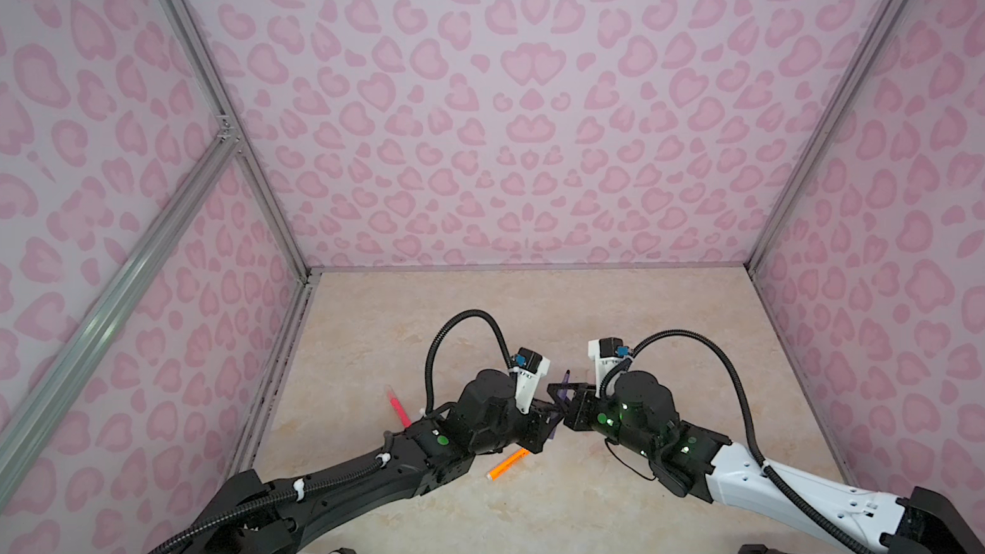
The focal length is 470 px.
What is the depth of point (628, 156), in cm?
103.2
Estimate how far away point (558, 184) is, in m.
1.08
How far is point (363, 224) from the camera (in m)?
1.16
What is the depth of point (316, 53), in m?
0.87
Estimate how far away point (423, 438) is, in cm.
59.8
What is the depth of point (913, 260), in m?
0.79
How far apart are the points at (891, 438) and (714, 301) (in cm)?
44.7
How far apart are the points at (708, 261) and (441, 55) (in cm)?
83.8
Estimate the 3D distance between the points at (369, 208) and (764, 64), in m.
0.87
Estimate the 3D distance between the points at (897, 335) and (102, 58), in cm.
134.5
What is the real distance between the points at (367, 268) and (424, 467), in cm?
80.8
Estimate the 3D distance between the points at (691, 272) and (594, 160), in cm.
41.5
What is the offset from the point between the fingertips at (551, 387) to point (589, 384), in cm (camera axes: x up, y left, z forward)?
1.7, -5.0, -7.5
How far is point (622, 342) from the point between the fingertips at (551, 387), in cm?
14.7
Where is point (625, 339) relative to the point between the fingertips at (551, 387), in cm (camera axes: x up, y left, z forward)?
8.5, -10.8, -6.8
